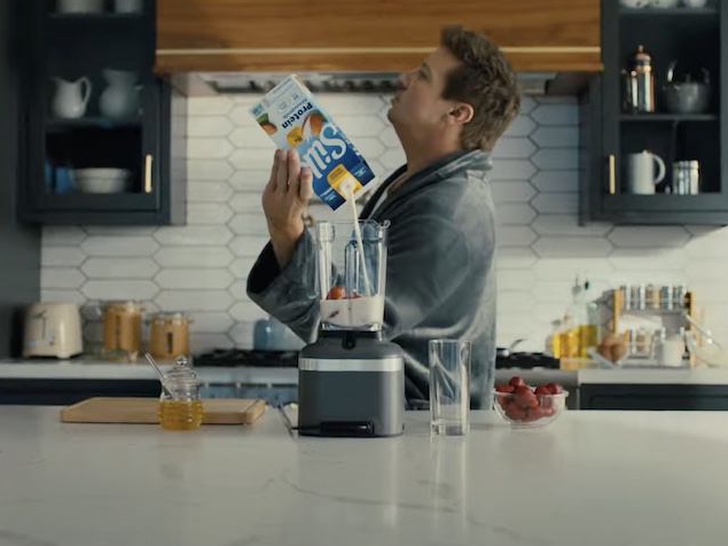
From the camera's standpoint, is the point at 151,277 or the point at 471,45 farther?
the point at 151,277

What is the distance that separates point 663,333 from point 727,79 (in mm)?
977

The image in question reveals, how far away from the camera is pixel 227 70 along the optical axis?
3.94 metres

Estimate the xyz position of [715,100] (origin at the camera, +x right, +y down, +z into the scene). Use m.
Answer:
(1.31, -0.64, 4.05)

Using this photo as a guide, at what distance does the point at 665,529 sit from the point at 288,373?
270cm

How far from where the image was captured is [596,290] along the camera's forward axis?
4.34m

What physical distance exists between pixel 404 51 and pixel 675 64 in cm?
109

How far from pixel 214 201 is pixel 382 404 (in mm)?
2820

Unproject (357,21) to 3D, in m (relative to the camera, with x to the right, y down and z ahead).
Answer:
(-0.02, -0.90, 3.92)

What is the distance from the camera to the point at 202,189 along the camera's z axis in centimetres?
442

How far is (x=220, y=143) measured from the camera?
441 cm

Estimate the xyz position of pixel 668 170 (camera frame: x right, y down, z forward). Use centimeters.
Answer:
(119, -40, 425)

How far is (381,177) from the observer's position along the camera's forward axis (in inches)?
171

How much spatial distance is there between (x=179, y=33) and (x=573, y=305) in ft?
6.07

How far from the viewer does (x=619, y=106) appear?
4006 millimetres

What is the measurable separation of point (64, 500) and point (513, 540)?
1.68 ft

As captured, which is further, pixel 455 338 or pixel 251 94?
pixel 251 94

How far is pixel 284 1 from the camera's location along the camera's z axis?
394cm

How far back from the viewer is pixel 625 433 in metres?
1.82

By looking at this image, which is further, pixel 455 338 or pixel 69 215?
pixel 69 215

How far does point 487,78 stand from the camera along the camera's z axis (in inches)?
89.8
